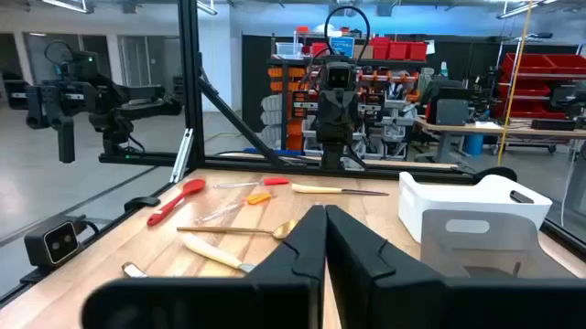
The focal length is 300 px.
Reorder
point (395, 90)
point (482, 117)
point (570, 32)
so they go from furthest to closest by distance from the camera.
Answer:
point (570, 32) → point (482, 117) → point (395, 90)

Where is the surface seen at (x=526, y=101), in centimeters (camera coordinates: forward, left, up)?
(327.4, -259.0, 71.9)

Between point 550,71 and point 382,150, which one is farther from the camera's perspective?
point 550,71

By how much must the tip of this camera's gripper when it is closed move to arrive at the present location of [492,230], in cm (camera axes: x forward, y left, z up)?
(27.8, -25.0, -6.7)

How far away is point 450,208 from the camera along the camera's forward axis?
1.302 feet

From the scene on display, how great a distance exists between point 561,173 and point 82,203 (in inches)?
184.85

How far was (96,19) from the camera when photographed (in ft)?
14.117

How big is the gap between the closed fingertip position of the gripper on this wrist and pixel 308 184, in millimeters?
583

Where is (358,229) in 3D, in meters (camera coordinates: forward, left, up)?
(0.082, -0.018, -0.018)

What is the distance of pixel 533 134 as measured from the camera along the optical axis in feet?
6.963

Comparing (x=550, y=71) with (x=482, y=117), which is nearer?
(x=482, y=117)

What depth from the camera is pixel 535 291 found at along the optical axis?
1.35 inches

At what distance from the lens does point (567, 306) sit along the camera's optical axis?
0.114 ft

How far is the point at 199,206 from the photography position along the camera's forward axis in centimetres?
56.1

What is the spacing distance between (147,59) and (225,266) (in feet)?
16.180

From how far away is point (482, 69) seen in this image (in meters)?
3.850

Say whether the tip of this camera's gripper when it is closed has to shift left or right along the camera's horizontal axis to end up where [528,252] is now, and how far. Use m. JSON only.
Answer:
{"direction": "right", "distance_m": 0.295}

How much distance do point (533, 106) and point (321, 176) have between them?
367.8 centimetres

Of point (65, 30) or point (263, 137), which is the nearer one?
point (263, 137)

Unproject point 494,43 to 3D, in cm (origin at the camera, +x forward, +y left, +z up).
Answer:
(377.8, -257.6, 158.3)

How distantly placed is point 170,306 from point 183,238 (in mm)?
433

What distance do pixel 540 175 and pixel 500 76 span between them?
1200 millimetres

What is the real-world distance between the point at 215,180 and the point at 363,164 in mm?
371

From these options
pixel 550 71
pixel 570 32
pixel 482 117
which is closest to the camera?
pixel 482 117

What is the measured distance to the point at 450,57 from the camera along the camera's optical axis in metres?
3.937

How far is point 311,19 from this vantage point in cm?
441.9

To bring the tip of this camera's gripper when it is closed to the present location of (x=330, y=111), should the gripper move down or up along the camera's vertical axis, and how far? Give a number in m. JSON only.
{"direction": "up", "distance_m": 0.123}
